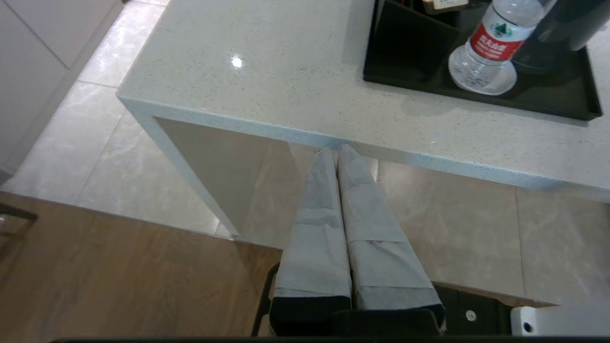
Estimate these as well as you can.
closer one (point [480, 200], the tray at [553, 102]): tray at [553, 102]
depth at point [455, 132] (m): 0.459
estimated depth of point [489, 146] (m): 0.451
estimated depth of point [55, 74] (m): 1.475
